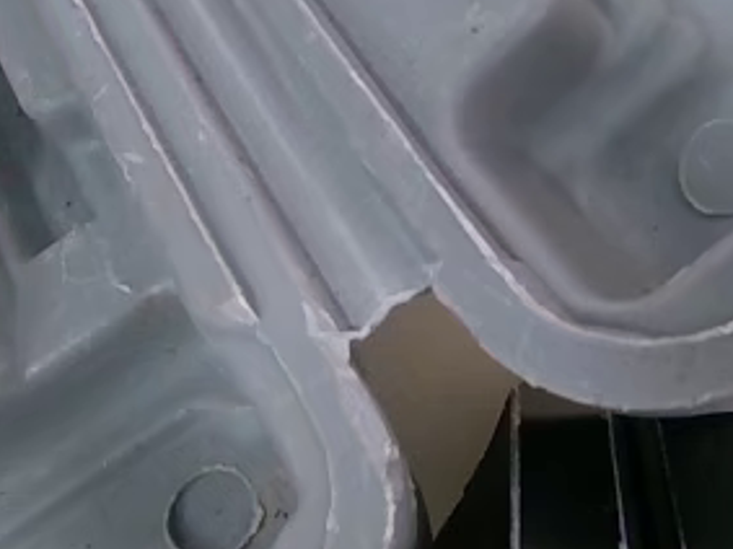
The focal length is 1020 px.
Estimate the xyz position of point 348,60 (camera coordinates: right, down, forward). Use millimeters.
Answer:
(-1, -17, 81)

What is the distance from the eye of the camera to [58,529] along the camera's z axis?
3.72 inches

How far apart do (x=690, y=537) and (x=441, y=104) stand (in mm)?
36

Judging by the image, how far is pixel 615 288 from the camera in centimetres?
6.9

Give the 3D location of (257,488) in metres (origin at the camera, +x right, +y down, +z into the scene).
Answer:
(-0.009, 0.018, 0.088)

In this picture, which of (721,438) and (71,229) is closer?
(721,438)

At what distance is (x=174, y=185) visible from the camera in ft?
0.28

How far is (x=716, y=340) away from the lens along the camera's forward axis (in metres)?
0.06

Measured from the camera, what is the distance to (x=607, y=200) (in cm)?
7.7

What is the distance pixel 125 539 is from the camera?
0.09m

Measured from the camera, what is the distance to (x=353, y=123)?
8.0cm

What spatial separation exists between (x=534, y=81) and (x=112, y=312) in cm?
4.1

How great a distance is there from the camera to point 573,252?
71 mm

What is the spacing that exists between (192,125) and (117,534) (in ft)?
0.12

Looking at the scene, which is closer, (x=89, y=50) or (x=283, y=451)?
(x=283, y=451)

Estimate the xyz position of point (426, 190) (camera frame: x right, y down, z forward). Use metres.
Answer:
(0.004, -0.006, 0.074)

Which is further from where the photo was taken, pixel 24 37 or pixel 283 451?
pixel 24 37

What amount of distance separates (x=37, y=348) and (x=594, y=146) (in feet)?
0.17

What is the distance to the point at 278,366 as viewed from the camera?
2.89 inches
